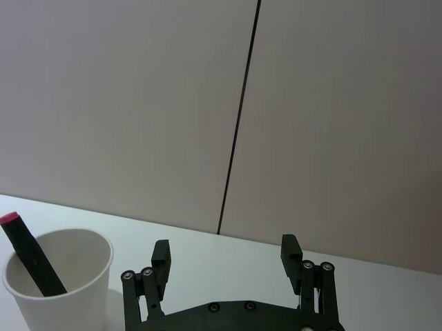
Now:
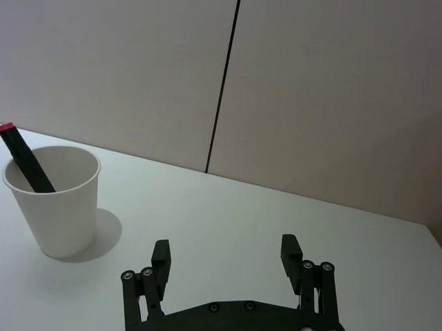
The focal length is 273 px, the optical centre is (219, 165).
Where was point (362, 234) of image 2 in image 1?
[394, 295]
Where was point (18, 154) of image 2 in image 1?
[22, 247]
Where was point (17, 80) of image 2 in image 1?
[19, 150]
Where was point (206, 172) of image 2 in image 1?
[218, 233]
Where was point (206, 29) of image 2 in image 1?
[215, 94]
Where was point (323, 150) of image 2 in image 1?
[341, 206]
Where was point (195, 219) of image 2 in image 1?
[213, 293]
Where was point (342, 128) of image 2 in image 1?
[359, 183]
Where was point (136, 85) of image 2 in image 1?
[143, 149]
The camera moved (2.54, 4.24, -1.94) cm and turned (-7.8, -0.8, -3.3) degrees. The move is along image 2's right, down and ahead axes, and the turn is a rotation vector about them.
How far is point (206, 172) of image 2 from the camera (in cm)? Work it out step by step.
Match in image 1: (218, 233)
Lens distortion: small
Corrected for the turn = (218, 233) rotated by (7.8, 0.8, 3.3) degrees = (219, 195)
Disparity in y = 195 − 172 = 23 px
Pixels from centre = 195 − 165 = 30 px
Depth = (focal length × move down − pixels from centre × move ahead) ÷ disparity = (273 × 4.24 − 30 × (-1.94)) ÷ 23 = (1157.52 − (-58.2)) ÷ 23 = 1215.72 ÷ 23 = 52.9 cm
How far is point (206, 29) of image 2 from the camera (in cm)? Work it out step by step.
Match in image 1: (215, 94)
Lens distortion: small
Corrected for the turn = (215, 94) rotated by (7.8, 0.8, 3.3) degrees = (224, 53)
Disparity in y = 53 − 29 = 24 px
Pixels from centre = 53 − 165 = -112 px
Depth = (focal length × move down − pixels from centre × move ahead) ÷ disparity = (273 × 4.24 − (-112) × (-1.94)) ÷ 24 = (1157.52 − 217.28) ÷ 24 = 940.24 ÷ 24 = 39.2 cm
